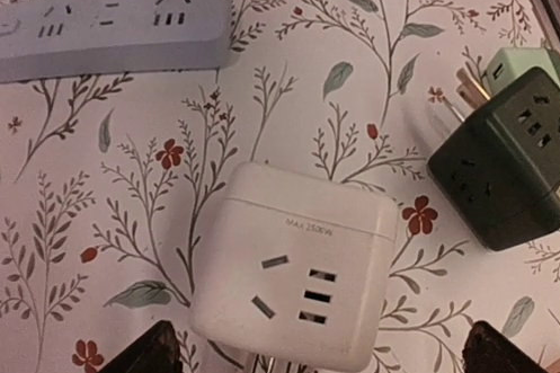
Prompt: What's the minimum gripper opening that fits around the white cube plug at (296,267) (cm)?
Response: 5.5 cm

